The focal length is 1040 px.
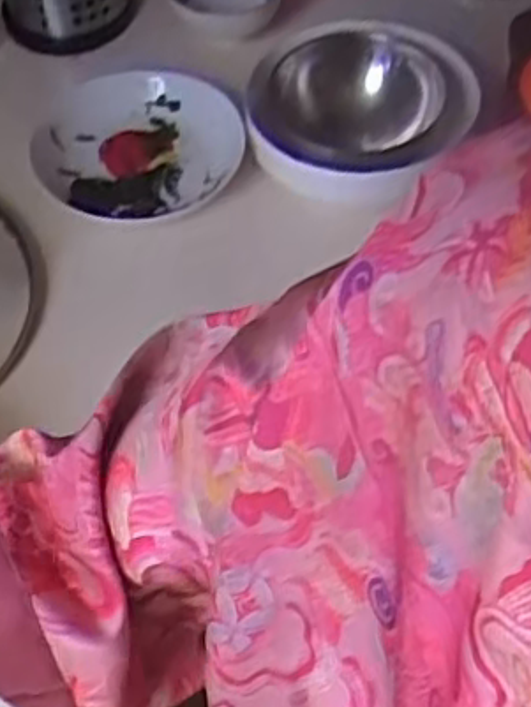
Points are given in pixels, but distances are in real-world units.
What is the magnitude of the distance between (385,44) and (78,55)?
33.2 cm

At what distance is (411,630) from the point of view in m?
0.317

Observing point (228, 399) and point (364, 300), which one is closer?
point (364, 300)

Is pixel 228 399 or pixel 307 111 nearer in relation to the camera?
pixel 228 399

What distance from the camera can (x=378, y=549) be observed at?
0.337 metres

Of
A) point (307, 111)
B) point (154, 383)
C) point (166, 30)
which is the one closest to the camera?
point (154, 383)

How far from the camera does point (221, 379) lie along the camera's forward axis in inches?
14.13

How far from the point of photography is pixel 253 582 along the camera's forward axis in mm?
358

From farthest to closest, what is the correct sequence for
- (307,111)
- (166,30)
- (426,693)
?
(166,30), (307,111), (426,693)

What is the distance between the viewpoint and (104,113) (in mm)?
999

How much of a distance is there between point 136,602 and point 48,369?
0.451m

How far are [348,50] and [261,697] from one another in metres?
0.684

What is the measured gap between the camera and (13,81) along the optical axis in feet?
3.401

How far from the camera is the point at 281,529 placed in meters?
0.349

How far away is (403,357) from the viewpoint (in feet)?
1.014

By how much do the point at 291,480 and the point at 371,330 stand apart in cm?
5.9

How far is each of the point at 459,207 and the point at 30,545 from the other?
197 millimetres

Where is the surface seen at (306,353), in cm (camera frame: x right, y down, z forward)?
(1.3, 0.0, 33.1)

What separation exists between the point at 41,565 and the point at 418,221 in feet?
0.611

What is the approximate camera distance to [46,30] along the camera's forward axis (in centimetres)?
107.1

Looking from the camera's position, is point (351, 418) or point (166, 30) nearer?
point (351, 418)

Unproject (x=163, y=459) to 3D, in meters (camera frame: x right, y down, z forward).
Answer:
(-0.036, 0.037, 0.363)

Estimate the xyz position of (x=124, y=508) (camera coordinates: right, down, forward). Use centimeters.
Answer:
(-5.1, 5.6, 36.8)
